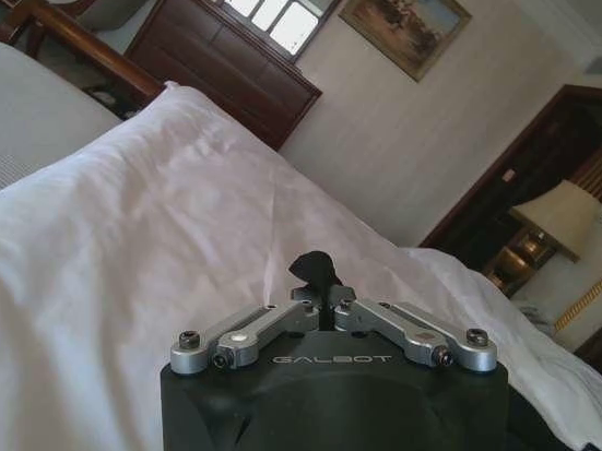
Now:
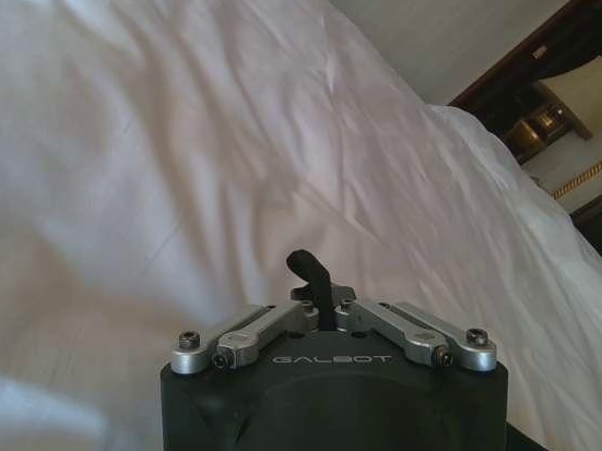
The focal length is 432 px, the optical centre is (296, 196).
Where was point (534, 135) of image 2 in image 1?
[521, 262]
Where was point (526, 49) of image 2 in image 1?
[496, 173]
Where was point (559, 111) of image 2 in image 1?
[541, 235]
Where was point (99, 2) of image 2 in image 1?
out of view
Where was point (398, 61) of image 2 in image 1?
[374, 196]
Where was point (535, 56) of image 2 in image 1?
[506, 179]
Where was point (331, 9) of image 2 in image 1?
[287, 178]
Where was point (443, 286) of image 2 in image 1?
out of view
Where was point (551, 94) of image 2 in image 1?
[527, 220]
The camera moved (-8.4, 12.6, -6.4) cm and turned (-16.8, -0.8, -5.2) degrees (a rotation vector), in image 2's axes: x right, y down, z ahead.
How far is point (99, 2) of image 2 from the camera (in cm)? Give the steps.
Match in image 1: out of view, so can't triangulate
Depth by eye ≈ 31.3 cm
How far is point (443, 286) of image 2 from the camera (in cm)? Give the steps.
Match in image 1: out of view, so can't triangulate
Depth by eye ≈ 44.8 cm
